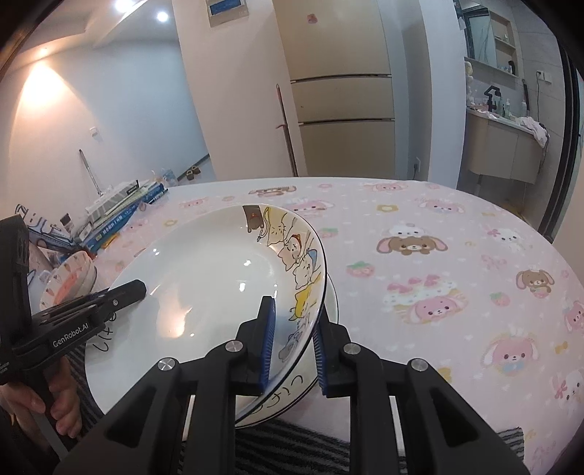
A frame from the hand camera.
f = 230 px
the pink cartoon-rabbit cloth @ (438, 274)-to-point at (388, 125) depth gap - 75.9 cm.
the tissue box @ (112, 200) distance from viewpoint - 46.6 cm.
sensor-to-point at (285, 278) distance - 15.7 cm.
